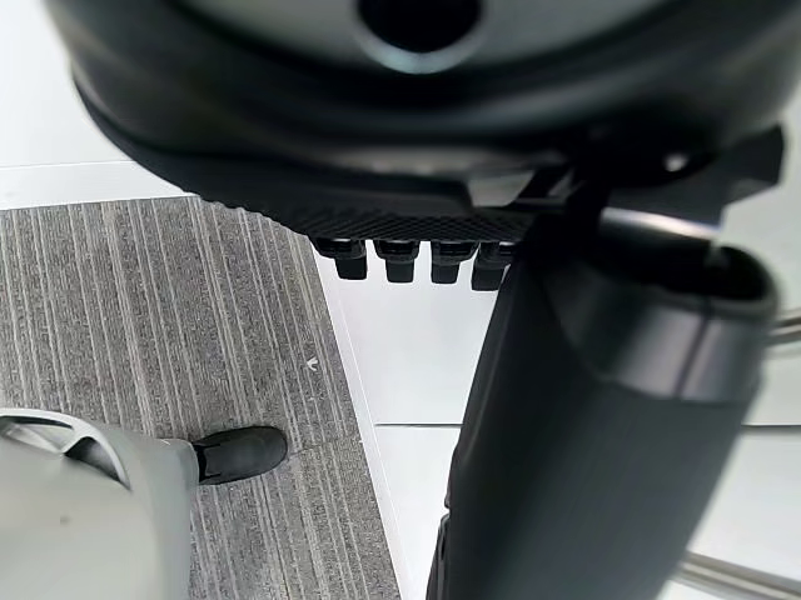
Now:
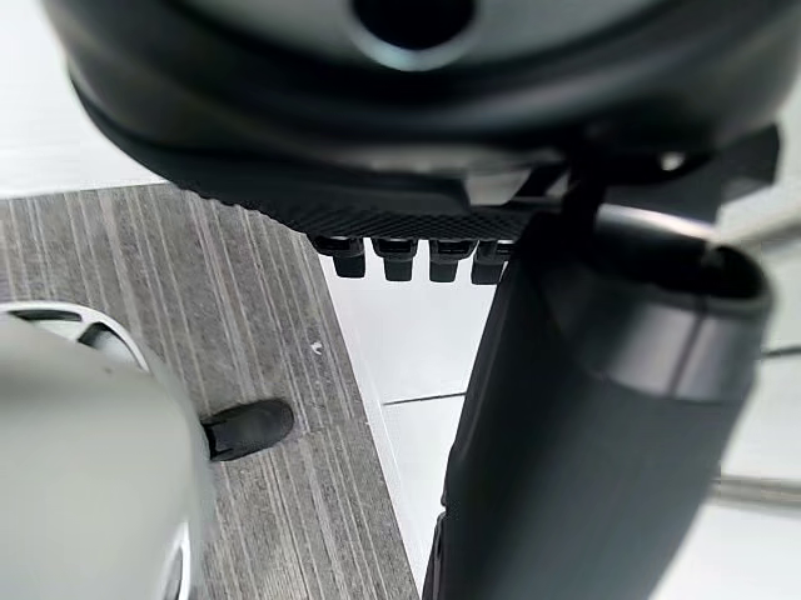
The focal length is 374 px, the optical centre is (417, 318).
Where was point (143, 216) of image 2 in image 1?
[144, 230]
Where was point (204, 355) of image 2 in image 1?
[199, 369]
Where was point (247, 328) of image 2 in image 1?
[243, 343]
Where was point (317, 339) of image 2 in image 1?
[313, 355]
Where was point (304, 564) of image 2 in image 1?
[291, 585]
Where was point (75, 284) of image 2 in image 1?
[73, 295]
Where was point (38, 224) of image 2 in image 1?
[39, 235]
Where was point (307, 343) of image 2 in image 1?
[303, 359]
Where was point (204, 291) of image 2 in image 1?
[202, 305]
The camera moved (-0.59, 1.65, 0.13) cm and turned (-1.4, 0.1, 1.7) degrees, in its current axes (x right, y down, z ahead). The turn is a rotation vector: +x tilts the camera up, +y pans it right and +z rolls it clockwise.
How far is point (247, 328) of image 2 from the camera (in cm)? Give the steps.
Same point in image 1: (243, 343)
Lens distortion: small
Corrected for the turn = (243, 343) rotated by (1.4, -0.1, -1.7) degrees = (243, 339)
Disparity in y = 339 − 328 = 11 px
Pixels from centre = 339 − 318 = 21 px
Depth = (focal length × move down − pixels from centre × move ahead) / disparity = (374 × 1.65 − 21 × 0.13) / 11 = (617.1 − 2.73) / 11 = 614.37 / 11 = 55.9 cm
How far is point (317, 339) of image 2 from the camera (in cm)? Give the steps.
Same point in image 1: (313, 355)
Lens distortion: small
Corrected for the turn = (313, 355) rotated by (1.4, -0.1, -1.7) degrees = (314, 349)
Disparity in y = 349 − 339 = 10 px
Pixels from centre = 349 − 318 = 31 px
Depth = (focal length × move down − pixels from centre × move ahead) / disparity = (374 × 1.65 − 31 × 0.13) / 10 = (617.1 − 4.03) / 10 = 613.07 / 10 = 61.3 cm
